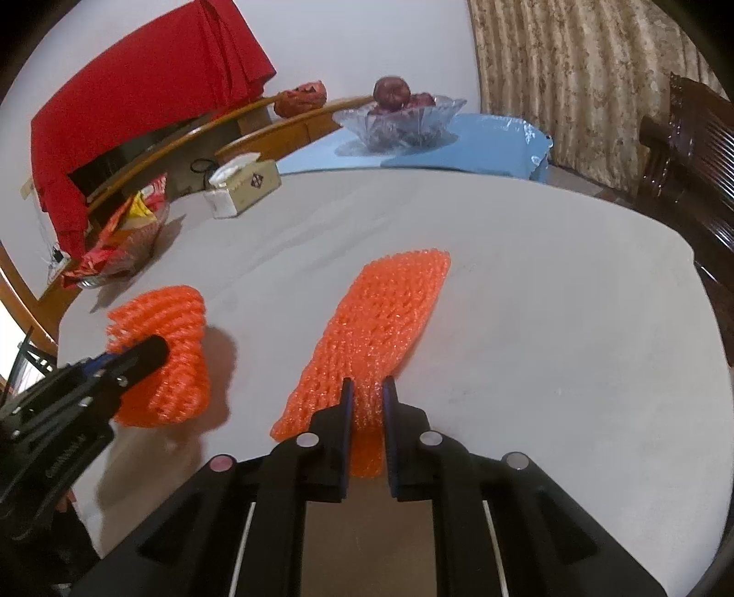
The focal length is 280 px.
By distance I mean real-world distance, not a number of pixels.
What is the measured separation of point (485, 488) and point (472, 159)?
453 mm

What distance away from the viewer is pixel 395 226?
275 mm

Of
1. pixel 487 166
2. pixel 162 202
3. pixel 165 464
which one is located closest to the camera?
pixel 165 464

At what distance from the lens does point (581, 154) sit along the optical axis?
1.285m

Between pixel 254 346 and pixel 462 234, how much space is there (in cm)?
20.6

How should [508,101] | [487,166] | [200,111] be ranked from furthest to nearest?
1. [508,101]
2. [200,111]
3. [487,166]

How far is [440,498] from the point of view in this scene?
57mm

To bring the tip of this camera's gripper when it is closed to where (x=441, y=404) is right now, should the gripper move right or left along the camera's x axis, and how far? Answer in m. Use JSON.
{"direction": "right", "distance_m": 0.039}

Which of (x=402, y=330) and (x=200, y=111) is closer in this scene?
(x=402, y=330)

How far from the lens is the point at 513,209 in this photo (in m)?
0.260

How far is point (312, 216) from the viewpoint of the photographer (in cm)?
33.3

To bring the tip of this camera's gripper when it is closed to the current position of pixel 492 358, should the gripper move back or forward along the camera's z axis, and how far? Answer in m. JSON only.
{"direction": "forward", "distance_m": 0.028}

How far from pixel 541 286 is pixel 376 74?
182.4 centimetres

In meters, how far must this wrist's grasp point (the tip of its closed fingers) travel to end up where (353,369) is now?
0.014

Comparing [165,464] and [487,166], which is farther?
[487,166]

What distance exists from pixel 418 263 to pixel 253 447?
14.8cm

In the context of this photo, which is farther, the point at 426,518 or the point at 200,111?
the point at 200,111

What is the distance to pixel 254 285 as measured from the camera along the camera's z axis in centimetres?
26.0

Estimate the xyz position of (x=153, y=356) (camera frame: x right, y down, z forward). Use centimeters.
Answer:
(-11.6, 2.4, 12.0)

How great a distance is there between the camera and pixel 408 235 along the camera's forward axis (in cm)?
26.0

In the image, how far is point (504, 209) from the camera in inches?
10.36

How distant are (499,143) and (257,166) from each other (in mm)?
456

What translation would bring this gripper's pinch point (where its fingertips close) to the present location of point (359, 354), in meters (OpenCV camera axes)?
(-0.005, -0.016, 0.012)

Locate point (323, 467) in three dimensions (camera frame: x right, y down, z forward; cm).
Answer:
(-1.2, 4.3, 7.0)

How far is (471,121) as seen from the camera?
0.600m

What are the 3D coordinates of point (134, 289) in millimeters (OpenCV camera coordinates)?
(-393, -40, 352)

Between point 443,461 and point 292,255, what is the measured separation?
0.254 m
